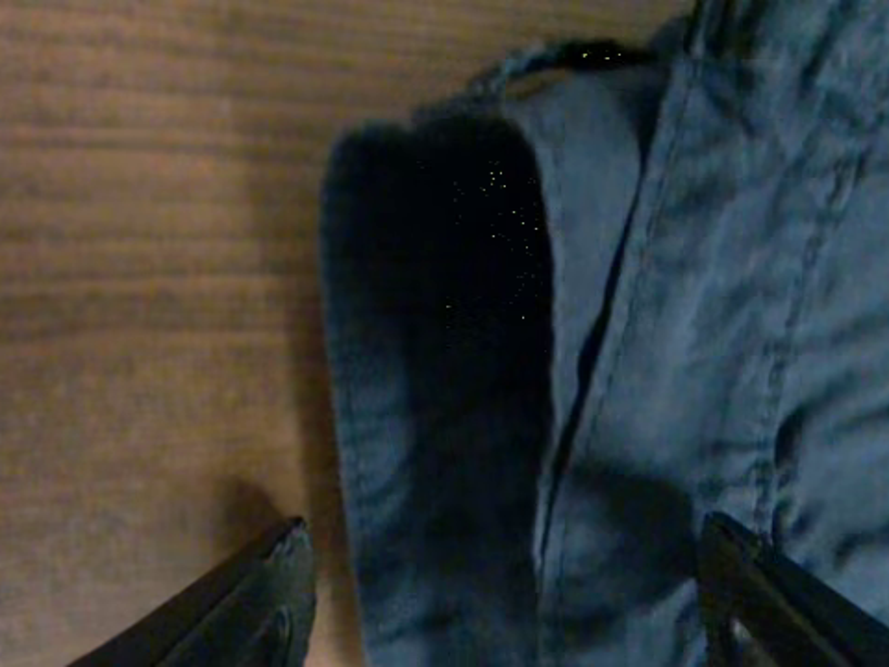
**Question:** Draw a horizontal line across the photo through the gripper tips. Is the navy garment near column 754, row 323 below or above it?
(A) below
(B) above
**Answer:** B

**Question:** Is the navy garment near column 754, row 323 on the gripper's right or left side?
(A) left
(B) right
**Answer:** B

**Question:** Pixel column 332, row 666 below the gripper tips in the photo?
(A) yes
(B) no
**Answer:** A

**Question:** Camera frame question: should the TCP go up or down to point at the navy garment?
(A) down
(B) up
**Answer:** B

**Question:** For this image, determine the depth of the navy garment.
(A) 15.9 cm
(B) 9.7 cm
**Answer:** B

